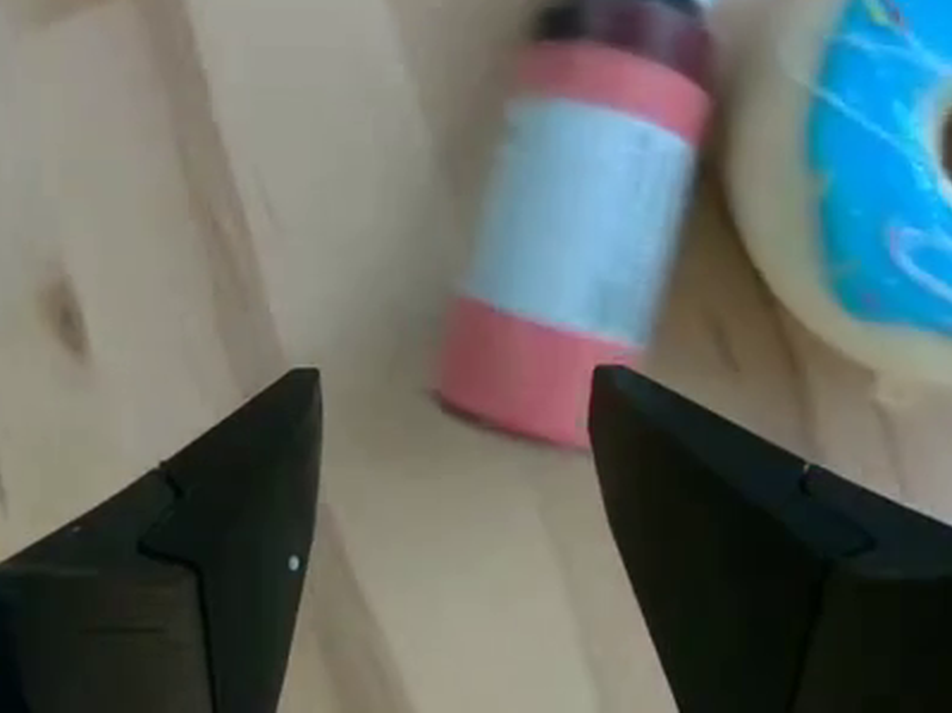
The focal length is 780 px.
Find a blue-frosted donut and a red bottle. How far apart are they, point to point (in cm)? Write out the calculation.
Blue-frosted donut: at (941, 165), depth ≈ 12.7 cm
Red bottle: at (573, 253), depth ≈ 12.7 cm
Offset in the image plane ≈ 6.3 cm
Depth offset = 12.7 − 12.7 = 0.0 cm
Distance = √(offset in the image plane² + depth offset²) = √(6.3² + 0.0²) = 6.3 cm
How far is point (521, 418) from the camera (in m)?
0.13
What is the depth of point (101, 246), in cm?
17.7
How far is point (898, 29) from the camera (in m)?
0.12
